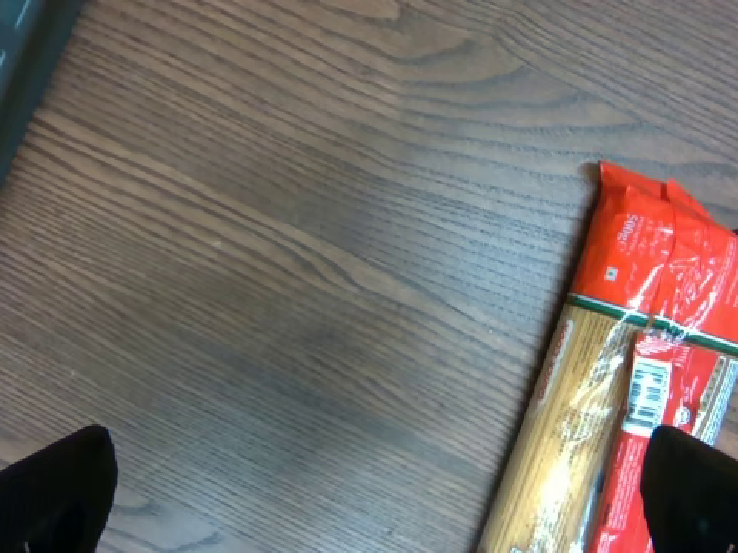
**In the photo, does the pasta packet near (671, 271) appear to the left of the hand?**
No.

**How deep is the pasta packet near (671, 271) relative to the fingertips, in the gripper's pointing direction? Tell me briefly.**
Roughly 12 cm ahead of the tips.

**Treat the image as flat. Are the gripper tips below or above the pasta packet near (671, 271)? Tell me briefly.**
In the image, the gripper tips are below the pasta packet near (671, 271).

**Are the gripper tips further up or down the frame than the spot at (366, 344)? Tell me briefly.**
The gripper tips are further down in the frame.

